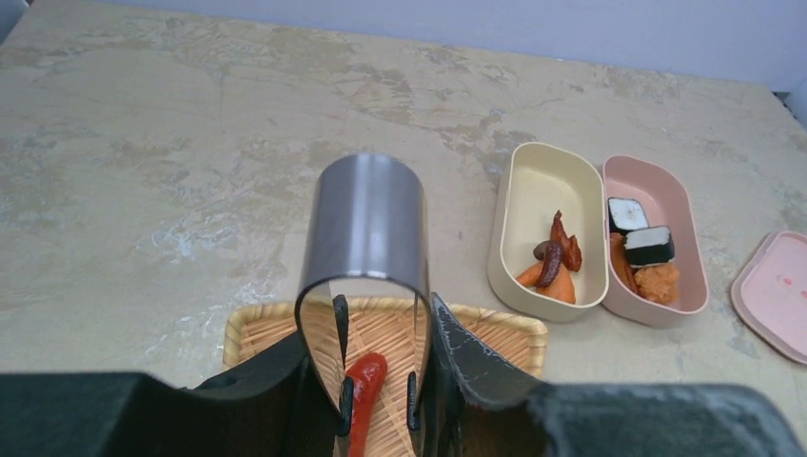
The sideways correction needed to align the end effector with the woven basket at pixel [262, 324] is 9.6 cm left.
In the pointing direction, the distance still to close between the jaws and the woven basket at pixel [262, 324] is 6.2 cm.
